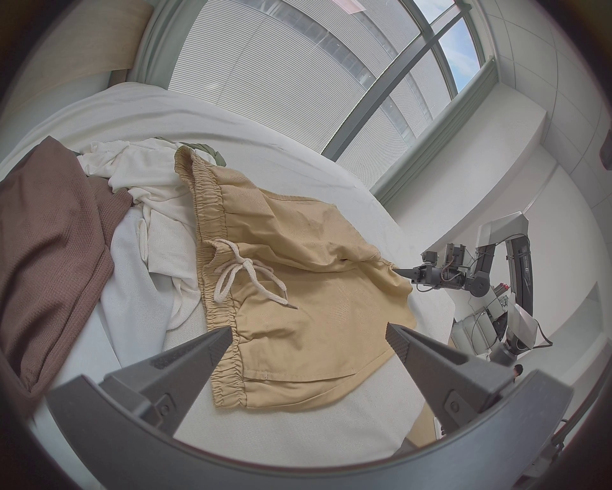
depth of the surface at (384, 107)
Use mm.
1080 mm
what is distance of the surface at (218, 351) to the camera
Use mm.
74 mm
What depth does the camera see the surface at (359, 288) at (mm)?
336 mm
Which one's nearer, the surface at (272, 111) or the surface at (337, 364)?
the surface at (337, 364)
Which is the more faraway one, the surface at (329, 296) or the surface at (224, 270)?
the surface at (329, 296)
